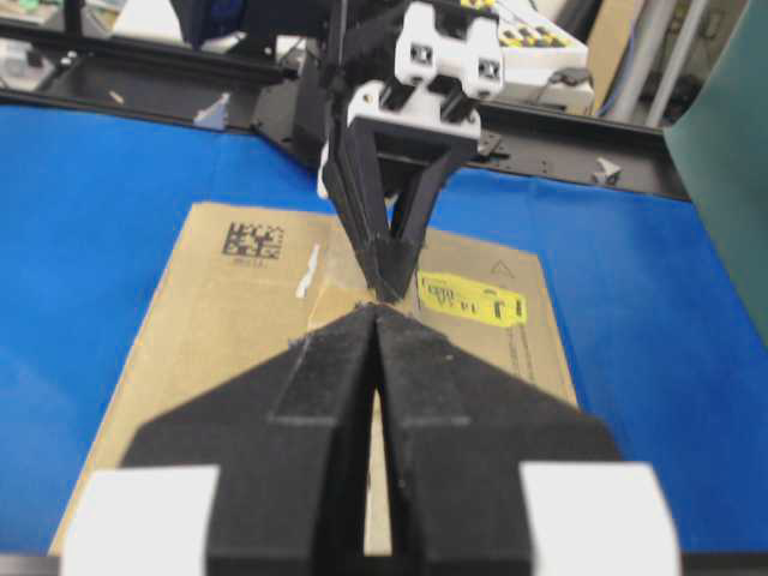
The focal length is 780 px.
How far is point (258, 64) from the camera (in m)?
0.851
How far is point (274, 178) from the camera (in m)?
0.685
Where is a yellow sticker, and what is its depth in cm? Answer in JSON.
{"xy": [451, 294], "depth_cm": 41.5}
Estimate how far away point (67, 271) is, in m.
0.537
